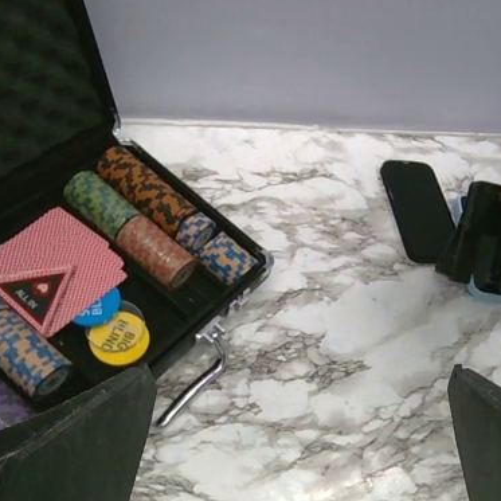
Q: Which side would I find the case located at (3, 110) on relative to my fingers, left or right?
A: Left.
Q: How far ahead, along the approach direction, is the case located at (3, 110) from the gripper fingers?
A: Around 337 millimeters.
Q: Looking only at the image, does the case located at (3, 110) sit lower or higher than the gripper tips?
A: Higher.
